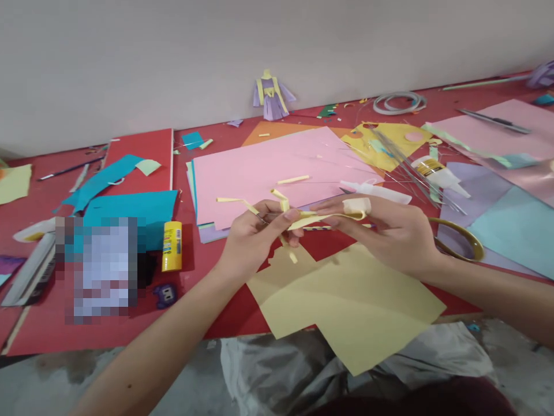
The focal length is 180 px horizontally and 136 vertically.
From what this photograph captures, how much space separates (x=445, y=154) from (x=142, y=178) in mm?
576

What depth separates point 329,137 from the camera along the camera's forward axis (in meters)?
0.37

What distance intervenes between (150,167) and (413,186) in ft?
1.64

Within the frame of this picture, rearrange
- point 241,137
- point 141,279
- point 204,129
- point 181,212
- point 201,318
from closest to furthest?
1. point 201,318
2. point 141,279
3. point 181,212
4. point 241,137
5. point 204,129

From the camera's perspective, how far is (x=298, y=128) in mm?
399

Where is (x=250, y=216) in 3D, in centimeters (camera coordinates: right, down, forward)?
(-2.9, 1.3, 20.0)

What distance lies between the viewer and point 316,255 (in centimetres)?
25.3

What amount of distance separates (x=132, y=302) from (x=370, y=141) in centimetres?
52.4

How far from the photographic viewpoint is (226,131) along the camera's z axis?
16.92 inches

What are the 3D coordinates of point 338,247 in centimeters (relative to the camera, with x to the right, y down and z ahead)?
(8.6, 7.3, 25.3)

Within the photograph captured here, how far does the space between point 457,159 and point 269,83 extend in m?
0.40

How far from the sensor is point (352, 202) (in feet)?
0.53

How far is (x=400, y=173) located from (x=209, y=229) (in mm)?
345

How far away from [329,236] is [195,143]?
1.311ft

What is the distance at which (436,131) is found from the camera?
0.34m

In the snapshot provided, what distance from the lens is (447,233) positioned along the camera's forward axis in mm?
251

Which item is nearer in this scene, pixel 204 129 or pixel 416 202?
pixel 416 202

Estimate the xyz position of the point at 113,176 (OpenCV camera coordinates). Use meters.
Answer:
(-0.341, -0.087, 0.376)

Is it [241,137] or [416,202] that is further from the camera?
[241,137]

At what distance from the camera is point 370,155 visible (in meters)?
0.34

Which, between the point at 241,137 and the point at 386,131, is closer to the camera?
the point at 386,131

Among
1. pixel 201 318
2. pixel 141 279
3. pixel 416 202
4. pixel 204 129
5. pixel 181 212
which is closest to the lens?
pixel 201 318

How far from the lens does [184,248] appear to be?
0.958ft
